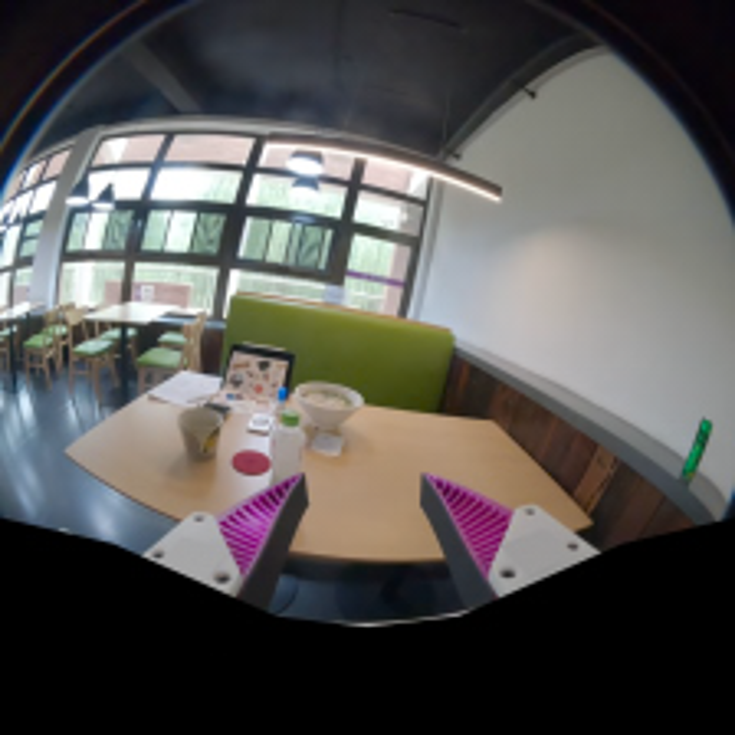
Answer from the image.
(1) Which one's nearer, the wooden table at (378, 477) or the green bench sofa at (362, 349)?
Solution: The wooden table is closer.
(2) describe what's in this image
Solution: A gripper with two purple-ribbed fingers faces a wooden table holding a bowl, a cup, a bottle and a sticker-covered laptop or tablet, with a green bench seat and large windows behind.
(3) In terms of depth, which comes first from the camera: the surface at (296, 378) or the surface at (214, 201)?
Solution: The closer one is the surface at (296, 378).
(4) Estimate how far from the lens the surface at (362, 178) is.
Solution: The surface at (362, 178) sits about 2.99 metres away.
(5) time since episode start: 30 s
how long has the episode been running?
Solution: It has been running for 30 s.
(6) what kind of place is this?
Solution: It looks like a cafe or dining area with wooden tables and green seating.
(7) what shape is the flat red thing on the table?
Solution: round, like a disc
(8) Please compute the straight-line distance between the wooden table at (378, 477) and the surface at (536, 152).
Solution: Estimated: 1.98 metres.
